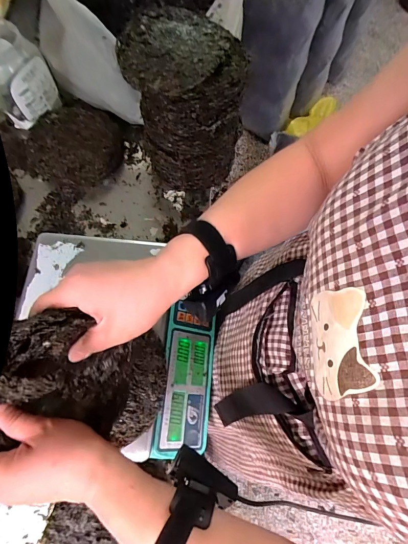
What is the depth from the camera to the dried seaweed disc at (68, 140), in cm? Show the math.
Opposite edges: (24, 143), (123, 143)
Actual span across the line of sight: about 24.8 cm
Span in pixels = 123 - 24 = 99 px
Focal length: about 320 px
Distance from the camera = focal length * actual span / span in pixels = 320 * 24.8 / 99 = 80.2 cm
